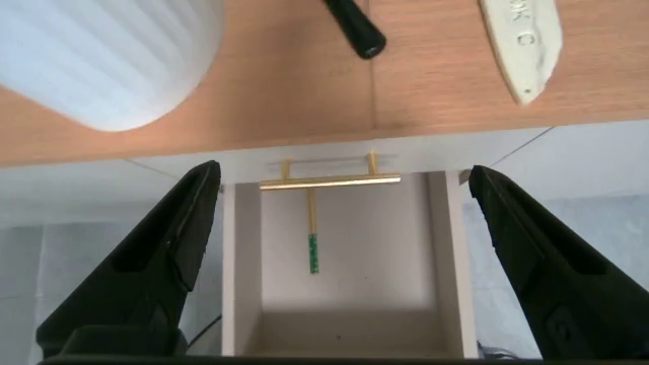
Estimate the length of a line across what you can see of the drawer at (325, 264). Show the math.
Actual size ≈ 33.7 cm
Opposite edges: (223, 264), (467, 264)
Size in pixels = 467 - 223 = 244 px
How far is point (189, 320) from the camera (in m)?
0.968
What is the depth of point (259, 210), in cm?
60.8
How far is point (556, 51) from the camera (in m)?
0.221
